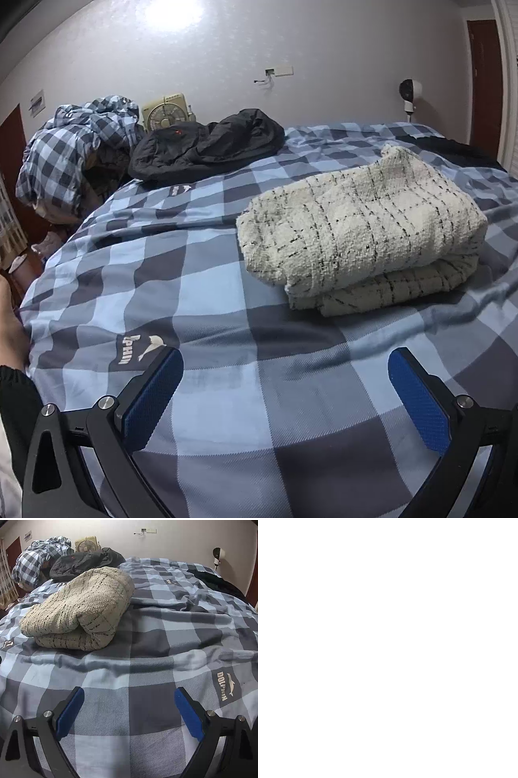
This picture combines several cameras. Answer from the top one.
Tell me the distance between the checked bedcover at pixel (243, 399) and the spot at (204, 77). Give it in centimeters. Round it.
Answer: 229 cm
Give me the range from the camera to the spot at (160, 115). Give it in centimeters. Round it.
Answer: 162 cm
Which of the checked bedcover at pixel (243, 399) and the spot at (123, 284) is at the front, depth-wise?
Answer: The checked bedcover at pixel (243, 399)
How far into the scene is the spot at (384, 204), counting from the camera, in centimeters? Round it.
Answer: 22 cm
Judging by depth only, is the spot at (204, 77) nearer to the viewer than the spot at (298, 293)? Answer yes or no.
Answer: No
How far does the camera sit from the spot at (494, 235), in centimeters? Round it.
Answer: 27 cm
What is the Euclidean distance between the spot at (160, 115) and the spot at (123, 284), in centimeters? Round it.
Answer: 186 cm
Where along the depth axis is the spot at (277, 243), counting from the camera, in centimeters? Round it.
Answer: 21 cm
